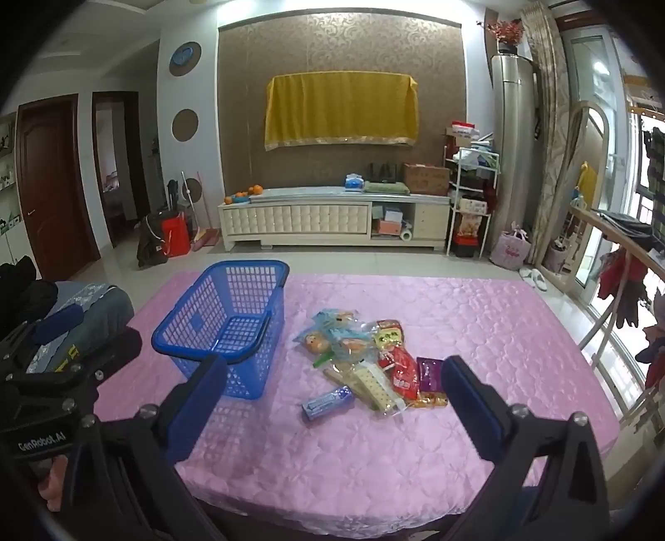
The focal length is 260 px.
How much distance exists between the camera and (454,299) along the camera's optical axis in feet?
1.883

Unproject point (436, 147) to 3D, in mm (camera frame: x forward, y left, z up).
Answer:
(1676, -808, 1061)

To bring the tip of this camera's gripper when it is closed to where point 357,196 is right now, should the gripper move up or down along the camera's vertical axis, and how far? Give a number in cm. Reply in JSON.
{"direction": "up", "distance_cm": 61.0}

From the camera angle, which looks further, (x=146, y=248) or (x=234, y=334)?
(x=146, y=248)

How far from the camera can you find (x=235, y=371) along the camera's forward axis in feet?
0.986

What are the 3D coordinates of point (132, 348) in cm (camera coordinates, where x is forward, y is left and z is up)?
(9.8, 10.4, -3.4)

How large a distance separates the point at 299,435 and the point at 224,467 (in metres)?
0.118

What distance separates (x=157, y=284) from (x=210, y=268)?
142.4 centimetres

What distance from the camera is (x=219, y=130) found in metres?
1.690

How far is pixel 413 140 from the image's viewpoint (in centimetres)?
160.9

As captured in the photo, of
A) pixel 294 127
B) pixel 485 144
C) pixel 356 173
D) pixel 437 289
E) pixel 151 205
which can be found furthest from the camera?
pixel 151 205

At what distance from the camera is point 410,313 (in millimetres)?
536

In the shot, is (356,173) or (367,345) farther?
(356,173)

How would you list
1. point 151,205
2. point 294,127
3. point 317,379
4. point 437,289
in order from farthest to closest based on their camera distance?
point 151,205 → point 294,127 → point 437,289 → point 317,379

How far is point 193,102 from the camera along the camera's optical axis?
1516mm

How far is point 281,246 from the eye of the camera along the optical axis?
188.3 cm

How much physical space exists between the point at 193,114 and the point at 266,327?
7.335ft

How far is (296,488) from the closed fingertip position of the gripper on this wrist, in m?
0.247

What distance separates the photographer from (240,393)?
34.2 cm

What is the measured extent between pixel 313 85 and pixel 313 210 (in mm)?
979

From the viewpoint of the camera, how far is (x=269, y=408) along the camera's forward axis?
13.51 inches

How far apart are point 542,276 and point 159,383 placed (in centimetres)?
214.5

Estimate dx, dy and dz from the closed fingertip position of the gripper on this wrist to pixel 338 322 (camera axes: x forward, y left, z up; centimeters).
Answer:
(31.9, -0.8, -3.4)

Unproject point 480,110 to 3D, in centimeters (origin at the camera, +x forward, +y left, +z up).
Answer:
(144.5, -118.5, 139.6)

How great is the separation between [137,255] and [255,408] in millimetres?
2006

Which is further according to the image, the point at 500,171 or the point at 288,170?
the point at 288,170

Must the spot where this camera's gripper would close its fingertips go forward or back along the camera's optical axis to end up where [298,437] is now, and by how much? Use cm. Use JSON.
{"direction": "forward", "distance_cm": 17.4}
